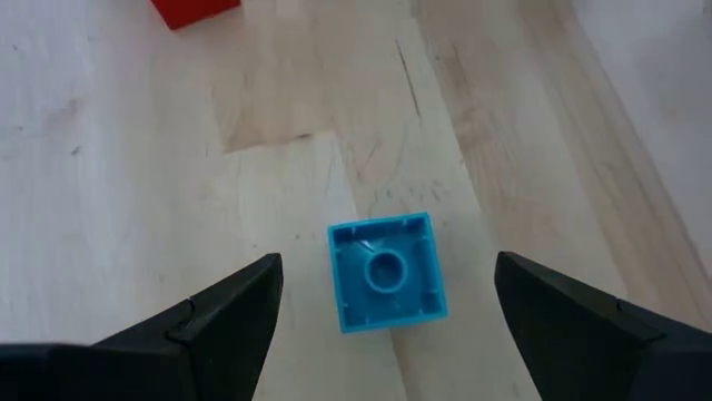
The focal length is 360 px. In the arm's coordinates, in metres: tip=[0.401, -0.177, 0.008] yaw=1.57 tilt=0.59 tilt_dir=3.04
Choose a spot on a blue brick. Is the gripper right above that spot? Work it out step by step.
Blue brick: pixel (389, 291)
Spot straight below the gripper: (392, 267)
Offset right in the picture ≈ -0.001 m
Offset up in the picture ≈ -0.007 m
Picture right, in the arm's axes = (cos(yaw), sin(yaw)) = (cos(1.57), sin(1.57)) = (0.001, 1.000)
Picture up, in the arm's axes = (-sin(yaw), cos(yaw)) = (-1.000, 0.001)
Move = offset right * picture right + offset up * picture up = -0.001 * (0.001, 1.000) + (-0.007) * (-1.000, 0.001) = (0.007, -0.001) m
Target = tip + move = (0.401, -0.177) + (0.007, -0.001) = (0.408, -0.178) m
Length of the move = sqrt(0.007^2 + (-0.001)^2) = 0.007 m
Lined up (within 0.02 m)? 0.007 < 0.02, so yes
